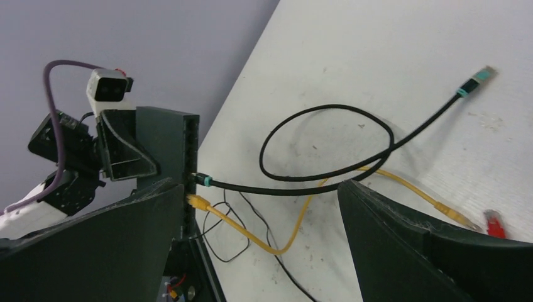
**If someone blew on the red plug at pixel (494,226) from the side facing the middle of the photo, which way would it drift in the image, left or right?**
right

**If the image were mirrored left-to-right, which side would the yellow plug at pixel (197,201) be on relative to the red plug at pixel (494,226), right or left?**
right

